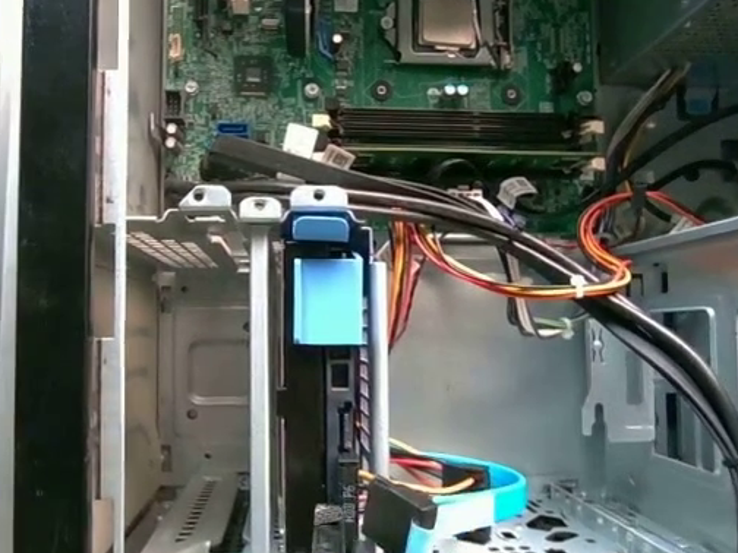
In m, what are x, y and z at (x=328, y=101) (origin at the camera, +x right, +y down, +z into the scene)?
(-0.022, -0.095, 0.319)

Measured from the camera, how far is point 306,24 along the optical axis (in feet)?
0.89

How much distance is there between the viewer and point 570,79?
13.54 inches

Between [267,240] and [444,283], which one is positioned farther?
[444,283]

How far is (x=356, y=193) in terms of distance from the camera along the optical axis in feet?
0.81

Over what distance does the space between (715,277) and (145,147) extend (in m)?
0.26

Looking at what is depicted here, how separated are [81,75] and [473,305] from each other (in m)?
0.25

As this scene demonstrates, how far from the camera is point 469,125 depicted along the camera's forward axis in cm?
32.8

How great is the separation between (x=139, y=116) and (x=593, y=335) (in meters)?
0.24

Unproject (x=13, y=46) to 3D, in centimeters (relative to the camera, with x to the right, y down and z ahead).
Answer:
(-20.4, -13.3, 32.3)

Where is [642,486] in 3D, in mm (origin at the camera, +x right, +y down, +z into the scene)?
(139, 108, 299)

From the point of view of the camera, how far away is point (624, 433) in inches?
11.24

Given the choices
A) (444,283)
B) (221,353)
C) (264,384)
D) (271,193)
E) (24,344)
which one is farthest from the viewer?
(444,283)

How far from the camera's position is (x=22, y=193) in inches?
5.83

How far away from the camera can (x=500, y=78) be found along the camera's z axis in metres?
0.34

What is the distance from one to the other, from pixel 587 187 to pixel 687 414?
13.9cm

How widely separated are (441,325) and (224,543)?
7.06 inches

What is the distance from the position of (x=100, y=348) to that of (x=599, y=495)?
28.8 centimetres

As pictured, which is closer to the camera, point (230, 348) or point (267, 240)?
point (267, 240)

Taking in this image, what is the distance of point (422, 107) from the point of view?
0.33 m

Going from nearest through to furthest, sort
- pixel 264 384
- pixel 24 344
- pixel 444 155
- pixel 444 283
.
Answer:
pixel 24 344
pixel 264 384
pixel 444 155
pixel 444 283

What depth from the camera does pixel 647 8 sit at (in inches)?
12.35

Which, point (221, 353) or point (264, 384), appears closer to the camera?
point (264, 384)
